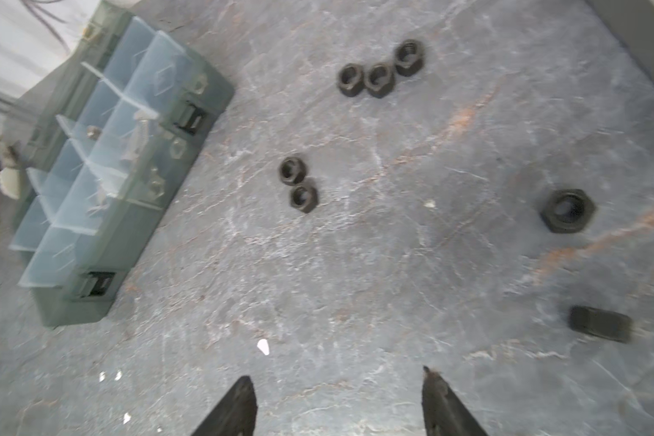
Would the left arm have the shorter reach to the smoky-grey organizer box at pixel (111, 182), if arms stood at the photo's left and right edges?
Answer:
yes
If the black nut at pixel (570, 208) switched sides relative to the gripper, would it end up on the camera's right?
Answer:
no
